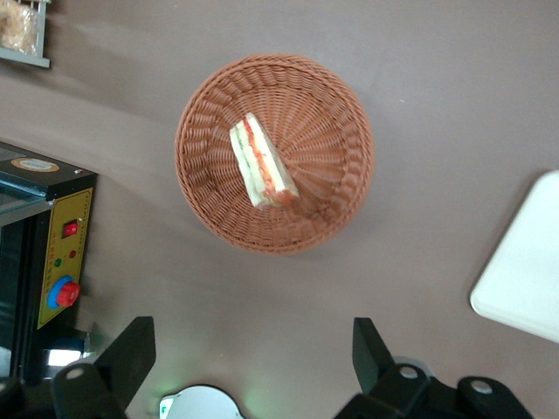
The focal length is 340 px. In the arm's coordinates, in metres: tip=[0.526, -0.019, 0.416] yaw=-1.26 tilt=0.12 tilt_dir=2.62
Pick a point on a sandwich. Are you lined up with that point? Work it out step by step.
Sandwich: at (263, 162)
Where the gripper would land: (290, 197)
Offset right in the image ≈ -0.039 m
Offset up in the image ≈ 0.046 m
Image right, in the arm's axes = (cos(yaw), sin(yaw)) = (cos(-1.26), sin(-1.26)) = (0.306, -0.952)
Image up, in the arm's axes = (-sin(yaw), cos(yaw)) = (0.952, 0.306)
Move = offset right × image right + offset up × image up = -0.039 × (0.306, -0.952) + 0.046 × (0.952, 0.306) = (0.032, 0.051) m
Target = tip + move = (0.526, -0.019) + (0.032, 0.051) = (0.558, 0.032) m
Distance to move = √(0.032² + 0.051²) = 0.060 m
Lined up (within 0.02 m)? 0.060 ≥ 0.02, so no
